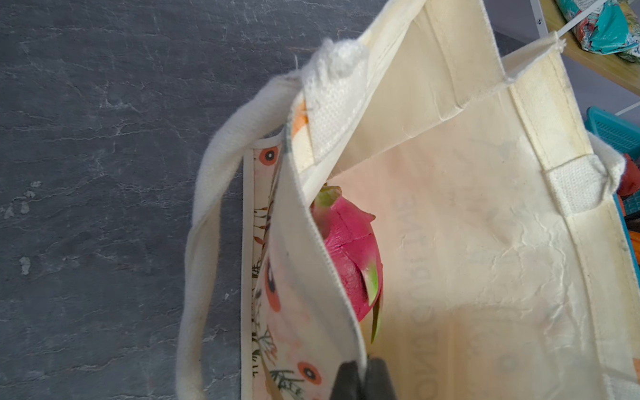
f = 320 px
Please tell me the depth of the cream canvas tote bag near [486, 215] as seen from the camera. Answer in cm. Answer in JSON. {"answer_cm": 27.3}
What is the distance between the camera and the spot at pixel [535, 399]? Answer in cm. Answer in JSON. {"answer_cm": 22.9}
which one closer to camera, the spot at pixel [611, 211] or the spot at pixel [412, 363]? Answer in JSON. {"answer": "spot at pixel [611, 211]"}
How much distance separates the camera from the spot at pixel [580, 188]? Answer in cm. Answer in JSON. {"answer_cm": 20.8}
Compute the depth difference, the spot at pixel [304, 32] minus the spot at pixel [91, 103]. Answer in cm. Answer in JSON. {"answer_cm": 13.3}
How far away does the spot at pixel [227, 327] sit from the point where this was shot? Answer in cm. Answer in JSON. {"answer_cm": 32.7}
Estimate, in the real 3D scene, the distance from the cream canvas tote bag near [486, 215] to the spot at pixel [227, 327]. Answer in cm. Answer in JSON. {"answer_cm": 26.7}
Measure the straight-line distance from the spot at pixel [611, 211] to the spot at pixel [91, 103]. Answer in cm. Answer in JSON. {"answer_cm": 47.3}
